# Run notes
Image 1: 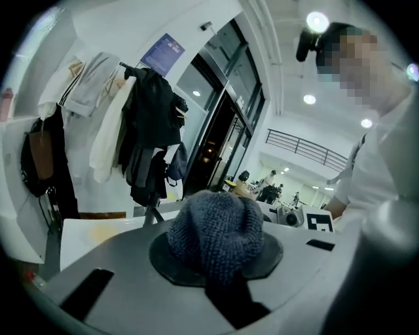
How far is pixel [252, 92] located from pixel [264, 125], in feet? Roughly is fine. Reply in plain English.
Approximately 5 feet.
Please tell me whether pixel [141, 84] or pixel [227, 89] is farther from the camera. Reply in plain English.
The farther one is pixel [227, 89].
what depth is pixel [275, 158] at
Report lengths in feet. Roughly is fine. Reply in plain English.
Around 14 feet.
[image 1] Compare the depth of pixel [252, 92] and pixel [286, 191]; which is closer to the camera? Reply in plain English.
It's pixel [252, 92].
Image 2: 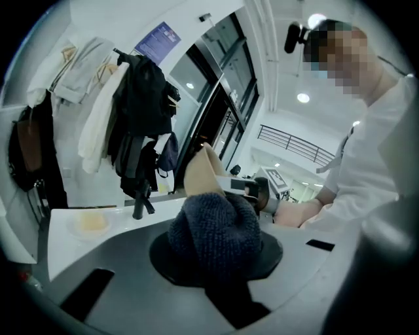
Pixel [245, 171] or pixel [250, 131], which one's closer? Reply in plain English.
Pixel [250, 131] is closer to the camera.
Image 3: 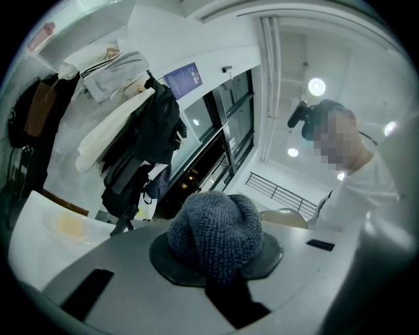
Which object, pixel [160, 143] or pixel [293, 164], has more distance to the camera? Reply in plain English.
Pixel [293, 164] is farther.
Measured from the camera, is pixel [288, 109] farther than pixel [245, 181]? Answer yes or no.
No
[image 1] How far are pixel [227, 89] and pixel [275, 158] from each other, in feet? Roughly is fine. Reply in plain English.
Somewhere around 13 feet.
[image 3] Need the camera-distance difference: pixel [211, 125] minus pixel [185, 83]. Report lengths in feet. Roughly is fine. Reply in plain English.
By about 4 feet.
